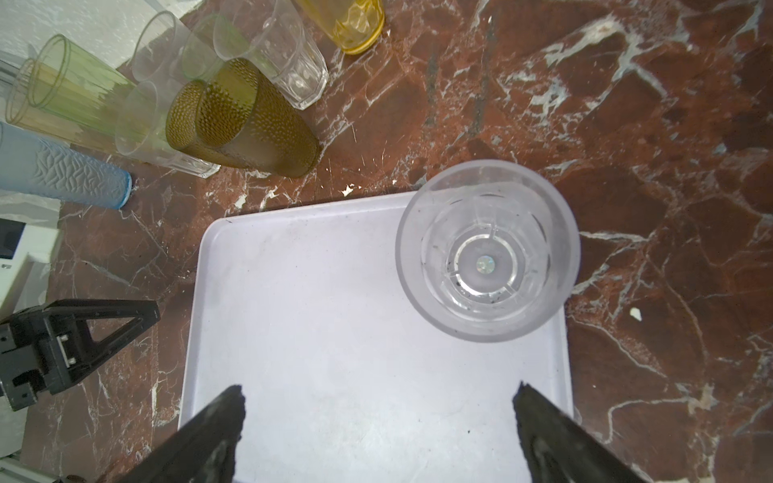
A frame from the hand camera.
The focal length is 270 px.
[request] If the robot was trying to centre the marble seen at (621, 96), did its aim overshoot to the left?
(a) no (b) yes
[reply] b
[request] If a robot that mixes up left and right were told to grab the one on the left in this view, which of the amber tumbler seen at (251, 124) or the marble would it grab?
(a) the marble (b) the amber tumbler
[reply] a
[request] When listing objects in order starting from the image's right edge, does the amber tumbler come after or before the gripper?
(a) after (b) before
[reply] a
